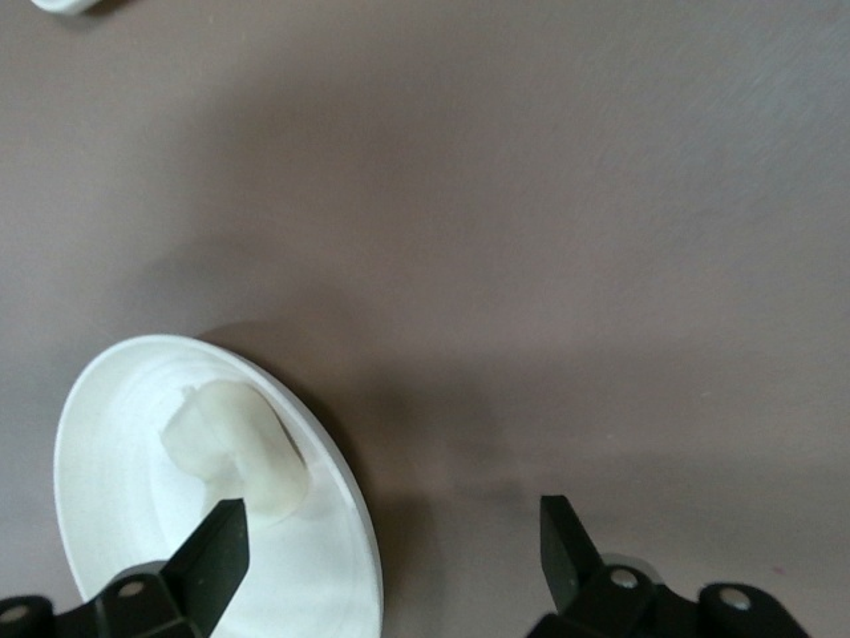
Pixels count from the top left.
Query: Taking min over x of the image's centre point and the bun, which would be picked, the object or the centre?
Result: the object
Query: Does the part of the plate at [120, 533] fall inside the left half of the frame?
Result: yes
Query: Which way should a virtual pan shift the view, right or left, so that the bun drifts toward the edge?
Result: right
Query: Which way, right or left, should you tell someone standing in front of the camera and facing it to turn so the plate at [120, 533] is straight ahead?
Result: right
